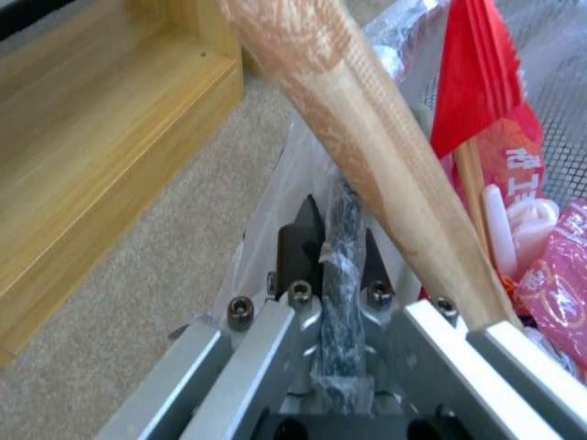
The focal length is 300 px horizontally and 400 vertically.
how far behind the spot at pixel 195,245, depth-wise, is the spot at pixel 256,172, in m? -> 0.090 m.
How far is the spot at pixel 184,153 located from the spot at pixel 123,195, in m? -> 0.145 m.
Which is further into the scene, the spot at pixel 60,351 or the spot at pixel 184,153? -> The spot at pixel 184,153.
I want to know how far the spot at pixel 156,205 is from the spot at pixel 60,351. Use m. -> 0.237 m.
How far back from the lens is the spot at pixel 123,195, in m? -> 0.517 m.
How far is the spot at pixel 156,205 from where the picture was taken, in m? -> 0.586 m.
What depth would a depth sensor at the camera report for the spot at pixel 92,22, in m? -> 0.702 m.
